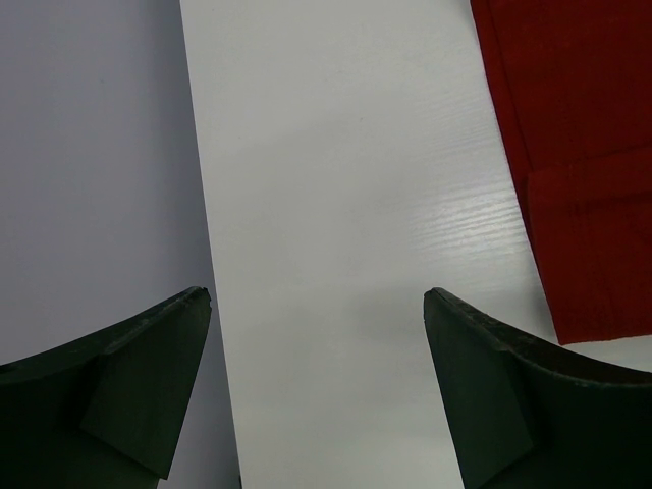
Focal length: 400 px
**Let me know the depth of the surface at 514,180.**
Looks like 21.4 centimeters.

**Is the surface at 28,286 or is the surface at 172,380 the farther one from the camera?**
That's the surface at 28,286.

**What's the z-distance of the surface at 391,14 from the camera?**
Close to 25.1 centimeters.

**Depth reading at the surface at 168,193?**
The surface at 168,193 sits about 36.2 centimeters away.

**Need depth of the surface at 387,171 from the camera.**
25.3 centimeters.

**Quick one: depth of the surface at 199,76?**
That's 34.3 centimeters.

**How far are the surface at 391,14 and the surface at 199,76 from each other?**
Around 17.7 centimeters, point to point.

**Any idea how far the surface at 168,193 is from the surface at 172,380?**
That's roughly 27.7 centimeters.

